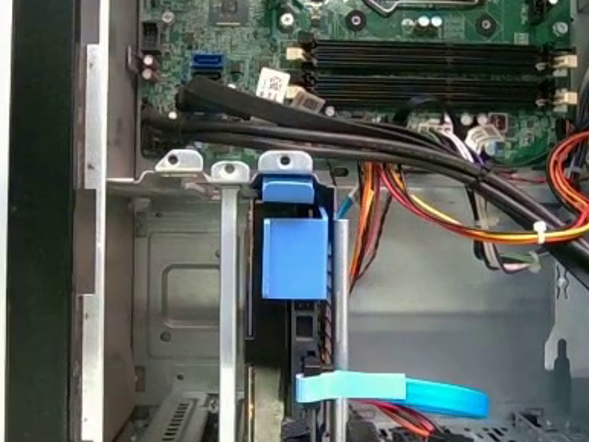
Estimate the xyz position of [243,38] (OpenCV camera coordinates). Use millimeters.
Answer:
(-29, -102, 335)

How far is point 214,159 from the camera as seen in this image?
339 millimetres

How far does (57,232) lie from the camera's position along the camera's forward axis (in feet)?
0.576

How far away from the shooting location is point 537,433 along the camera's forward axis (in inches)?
12.49

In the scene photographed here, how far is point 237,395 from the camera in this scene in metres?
0.199

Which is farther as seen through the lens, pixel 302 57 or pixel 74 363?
pixel 302 57

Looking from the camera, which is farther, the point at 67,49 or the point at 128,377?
the point at 128,377

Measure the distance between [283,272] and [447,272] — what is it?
0.189 m

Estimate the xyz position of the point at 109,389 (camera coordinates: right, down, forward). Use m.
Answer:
(-0.085, 0.077, 0.276)

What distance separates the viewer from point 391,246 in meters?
0.356

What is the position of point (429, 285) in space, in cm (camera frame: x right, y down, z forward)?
(7.9, 3.8, 35.7)

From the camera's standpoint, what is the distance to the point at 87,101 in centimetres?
18.3

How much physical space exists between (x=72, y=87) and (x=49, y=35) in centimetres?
1.7

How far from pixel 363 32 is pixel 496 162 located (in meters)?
0.104

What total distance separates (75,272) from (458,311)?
0.800ft

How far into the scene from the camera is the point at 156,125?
303 mm

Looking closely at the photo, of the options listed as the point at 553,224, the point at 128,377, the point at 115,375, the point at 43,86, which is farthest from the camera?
the point at 128,377

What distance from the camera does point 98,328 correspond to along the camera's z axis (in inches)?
7.24

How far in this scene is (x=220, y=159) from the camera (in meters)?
0.339

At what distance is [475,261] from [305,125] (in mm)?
151

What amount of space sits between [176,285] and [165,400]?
0.063 meters

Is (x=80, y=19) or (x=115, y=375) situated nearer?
(x=80, y=19)

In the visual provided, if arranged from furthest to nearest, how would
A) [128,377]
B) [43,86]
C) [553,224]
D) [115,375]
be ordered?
[128,377] > [115,375] > [553,224] > [43,86]
